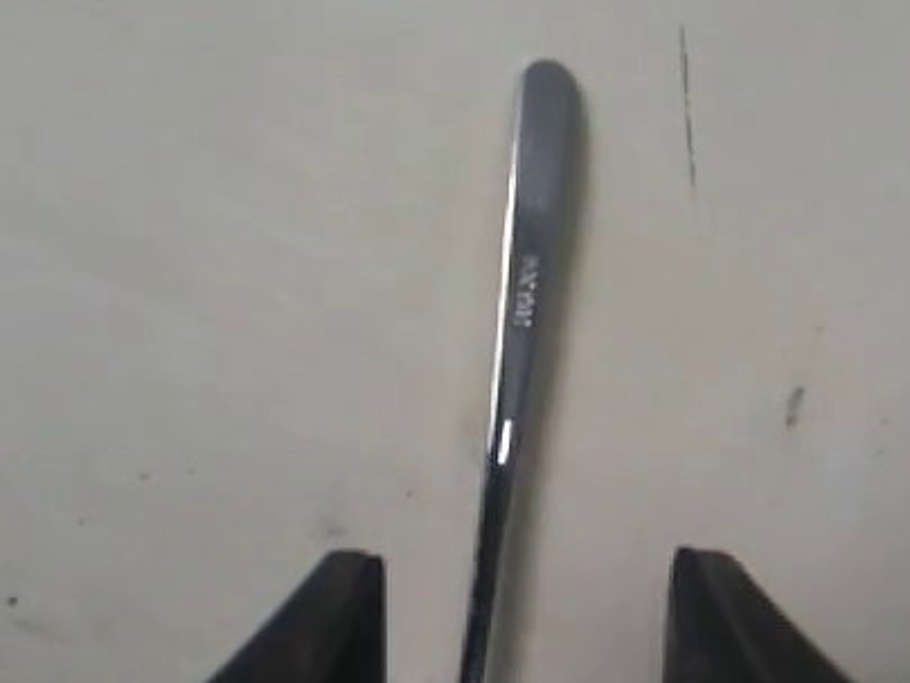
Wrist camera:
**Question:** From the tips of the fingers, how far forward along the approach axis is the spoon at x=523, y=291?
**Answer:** Around 8.1 cm to go.

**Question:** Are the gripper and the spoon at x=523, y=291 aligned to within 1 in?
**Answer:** Yes

